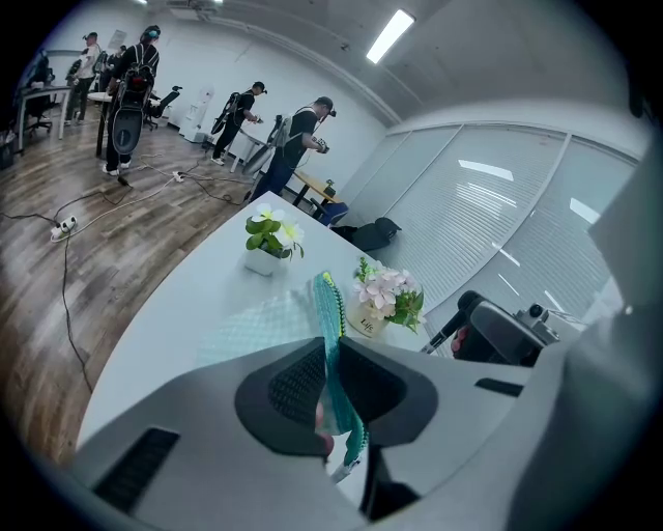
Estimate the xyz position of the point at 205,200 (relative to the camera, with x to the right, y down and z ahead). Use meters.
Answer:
(-1.425, -0.710, 1.458)

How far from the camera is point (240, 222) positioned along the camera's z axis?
1.360 ft

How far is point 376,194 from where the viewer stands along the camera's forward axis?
1976 mm

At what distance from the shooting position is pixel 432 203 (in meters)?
1.110

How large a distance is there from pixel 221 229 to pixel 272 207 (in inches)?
12.36

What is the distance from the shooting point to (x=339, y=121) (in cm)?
258.8

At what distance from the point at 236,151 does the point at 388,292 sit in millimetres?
3946

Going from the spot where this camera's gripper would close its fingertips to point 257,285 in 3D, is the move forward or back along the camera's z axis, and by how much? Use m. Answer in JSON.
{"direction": "forward", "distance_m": 0.199}

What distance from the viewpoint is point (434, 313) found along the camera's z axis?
29.48 inches

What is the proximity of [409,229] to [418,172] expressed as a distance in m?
0.794

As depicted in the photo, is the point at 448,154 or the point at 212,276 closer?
the point at 212,276

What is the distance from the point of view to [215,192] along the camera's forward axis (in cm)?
168.1

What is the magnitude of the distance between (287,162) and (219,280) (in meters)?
1.592

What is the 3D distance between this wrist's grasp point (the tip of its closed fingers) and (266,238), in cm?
21.6

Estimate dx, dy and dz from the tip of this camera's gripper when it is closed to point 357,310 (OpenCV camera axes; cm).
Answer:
(6.5, 7.1, 28.2)

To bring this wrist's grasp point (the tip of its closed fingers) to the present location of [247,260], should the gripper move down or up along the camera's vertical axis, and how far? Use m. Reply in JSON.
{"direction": "up", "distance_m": 0.057}

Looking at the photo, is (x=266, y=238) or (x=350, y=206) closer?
(x=266, y=238)

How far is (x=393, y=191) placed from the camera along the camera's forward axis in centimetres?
167.6

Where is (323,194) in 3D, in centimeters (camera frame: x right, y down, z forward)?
(-7.3, -82.8, 182.0)

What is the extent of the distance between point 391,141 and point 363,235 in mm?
2515

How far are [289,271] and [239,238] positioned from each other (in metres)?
0.156

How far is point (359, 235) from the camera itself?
1.337m

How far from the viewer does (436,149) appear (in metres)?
1.310

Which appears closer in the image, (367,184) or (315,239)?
(315,239)

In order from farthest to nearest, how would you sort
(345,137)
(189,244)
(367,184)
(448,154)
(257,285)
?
(345,137) → (367,184) → (448,154) → (189,244) → (257,285)

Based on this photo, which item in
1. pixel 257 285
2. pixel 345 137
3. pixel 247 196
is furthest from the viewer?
pixel 345 137

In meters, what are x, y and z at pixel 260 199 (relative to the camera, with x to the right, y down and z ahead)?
(-0.291, -0.264, 0.603)
